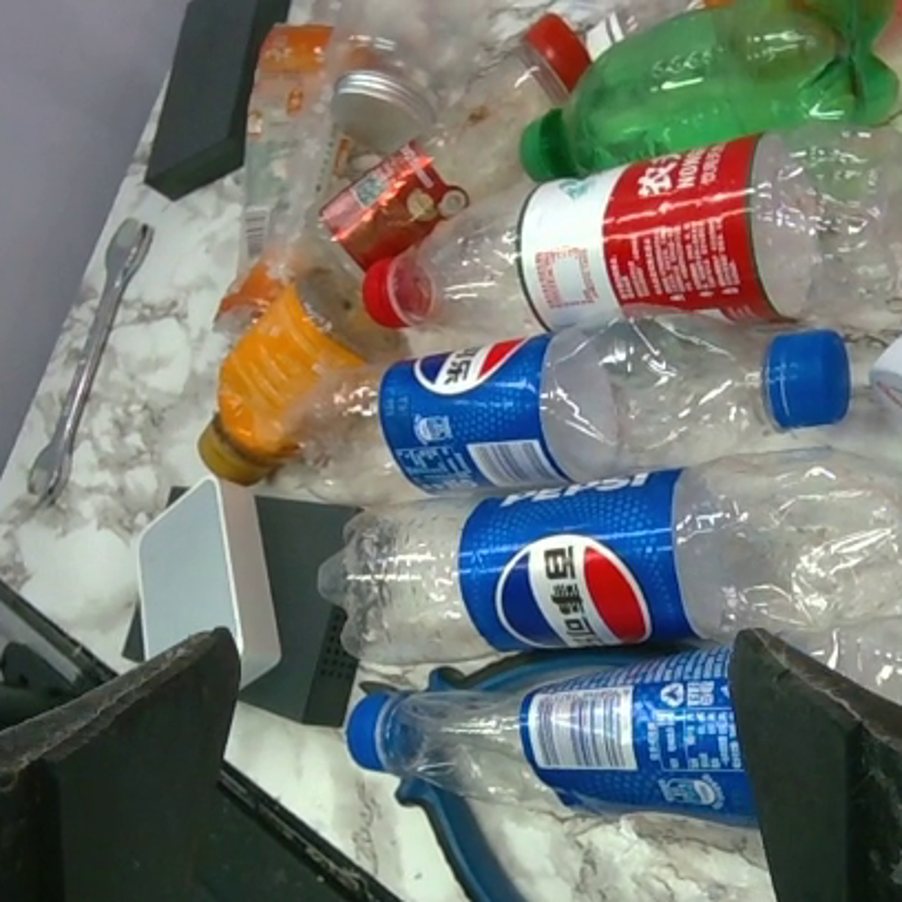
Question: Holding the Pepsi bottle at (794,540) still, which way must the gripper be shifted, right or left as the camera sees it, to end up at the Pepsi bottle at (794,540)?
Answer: right

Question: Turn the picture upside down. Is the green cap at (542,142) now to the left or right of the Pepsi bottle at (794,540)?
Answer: right

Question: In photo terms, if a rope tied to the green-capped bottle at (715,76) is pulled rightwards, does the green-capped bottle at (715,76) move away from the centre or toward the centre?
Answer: away from the centre

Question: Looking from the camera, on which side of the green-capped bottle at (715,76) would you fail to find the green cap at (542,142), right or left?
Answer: right

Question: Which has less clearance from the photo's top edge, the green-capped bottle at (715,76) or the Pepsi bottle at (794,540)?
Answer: the green-capped bottle

